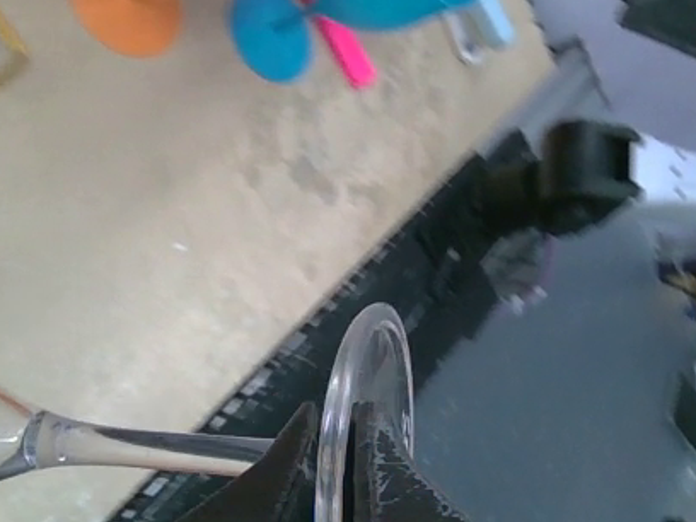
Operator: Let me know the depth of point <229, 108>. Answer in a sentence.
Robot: Measured from the camera, point <229, 108> is 52.1 cm away.
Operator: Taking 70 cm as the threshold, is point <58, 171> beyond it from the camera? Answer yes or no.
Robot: No.
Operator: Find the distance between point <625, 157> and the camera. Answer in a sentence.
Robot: The camera is separated from point <625, 157> by 57.3 cm.
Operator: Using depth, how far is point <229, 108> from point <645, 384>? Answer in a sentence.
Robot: The actual distance between point <229, 108> and point <645, 384> is close to 60.7 cm.
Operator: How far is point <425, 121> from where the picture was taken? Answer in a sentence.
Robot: Point <425, 121> sits 66.1 cm from the camera.
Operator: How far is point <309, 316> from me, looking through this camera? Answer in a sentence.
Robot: Point <309, 316> is at a depth of 54.0 cm.
